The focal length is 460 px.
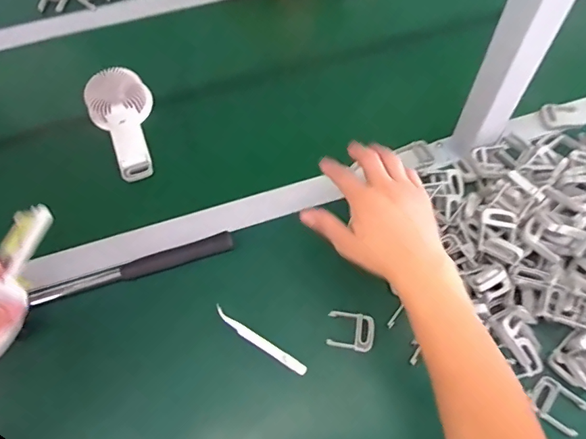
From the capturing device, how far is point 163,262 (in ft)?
1.80

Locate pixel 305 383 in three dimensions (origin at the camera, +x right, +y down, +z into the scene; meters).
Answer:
(0.016, 0.217, 0.610)

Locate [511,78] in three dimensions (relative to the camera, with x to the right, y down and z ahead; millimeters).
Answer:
(232, -150, 485)

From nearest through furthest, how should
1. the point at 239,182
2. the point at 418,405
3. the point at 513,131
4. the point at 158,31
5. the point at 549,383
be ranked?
1. the point at 549,383
2. the point at 418,405
3. the point at 513,131
4. the point at 239,182
5. the point at 158,31

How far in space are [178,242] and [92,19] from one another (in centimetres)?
47.0

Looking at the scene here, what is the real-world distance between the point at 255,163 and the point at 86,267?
0.28 metres

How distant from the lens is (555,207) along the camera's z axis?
20.91 inches

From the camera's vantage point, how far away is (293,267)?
60.1cm

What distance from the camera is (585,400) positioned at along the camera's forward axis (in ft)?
1.54

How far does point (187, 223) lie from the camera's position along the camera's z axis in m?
0.58

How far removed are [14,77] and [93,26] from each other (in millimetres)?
164

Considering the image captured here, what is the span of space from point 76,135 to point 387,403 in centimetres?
55.8

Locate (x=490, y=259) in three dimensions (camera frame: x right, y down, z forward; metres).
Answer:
(0.223, 0.045, 0.517)

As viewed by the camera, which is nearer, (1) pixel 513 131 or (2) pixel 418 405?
(2) pixel 418 405

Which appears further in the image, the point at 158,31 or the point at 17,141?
the point at 158,31

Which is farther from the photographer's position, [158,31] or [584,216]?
[158,31]

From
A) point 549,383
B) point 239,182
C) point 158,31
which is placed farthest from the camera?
point 158,31

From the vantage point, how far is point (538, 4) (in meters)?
0.41

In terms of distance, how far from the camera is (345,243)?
441mm

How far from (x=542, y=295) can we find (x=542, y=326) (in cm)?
3.9

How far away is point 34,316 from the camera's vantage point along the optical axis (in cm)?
53.6

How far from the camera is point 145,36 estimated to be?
810mm

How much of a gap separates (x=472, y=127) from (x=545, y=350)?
27.1cm
